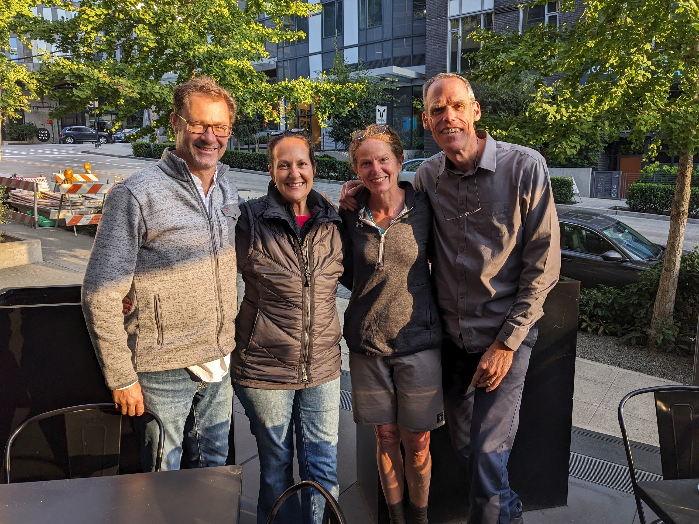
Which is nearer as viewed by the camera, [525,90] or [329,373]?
[329,373]

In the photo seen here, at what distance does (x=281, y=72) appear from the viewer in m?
36.9

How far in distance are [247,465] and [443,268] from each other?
2.00 meters

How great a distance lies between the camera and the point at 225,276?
7.77 feet

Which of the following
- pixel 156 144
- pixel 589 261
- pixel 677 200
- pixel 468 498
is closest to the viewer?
pixel 468 498

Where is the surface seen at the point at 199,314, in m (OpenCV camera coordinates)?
(-0.62, 0.22, 2.30)

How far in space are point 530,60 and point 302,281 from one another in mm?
4960

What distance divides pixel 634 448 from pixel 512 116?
450 centimetres

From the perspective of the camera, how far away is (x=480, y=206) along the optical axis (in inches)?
98.1

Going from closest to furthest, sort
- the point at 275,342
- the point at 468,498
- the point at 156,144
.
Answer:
the point at 275,342
the point at 468,498
the point at 156,144

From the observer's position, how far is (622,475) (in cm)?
342

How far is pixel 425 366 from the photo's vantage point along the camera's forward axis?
8.37 feet

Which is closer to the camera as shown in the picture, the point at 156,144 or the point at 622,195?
the point at 622,195

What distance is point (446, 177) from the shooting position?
264cm

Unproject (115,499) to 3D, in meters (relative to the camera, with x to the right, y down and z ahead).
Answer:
(-0.76, 0.77, 1.81)

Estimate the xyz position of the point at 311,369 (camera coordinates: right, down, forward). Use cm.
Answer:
(-17, 47, 244)

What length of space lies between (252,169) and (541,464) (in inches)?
1108

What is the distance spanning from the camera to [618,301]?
6730mm

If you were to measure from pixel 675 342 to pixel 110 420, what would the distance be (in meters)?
5.91

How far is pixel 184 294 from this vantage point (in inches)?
88.6

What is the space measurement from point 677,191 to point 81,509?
6.55 meters

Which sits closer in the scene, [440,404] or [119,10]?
[440,404]

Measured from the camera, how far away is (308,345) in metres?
2.42
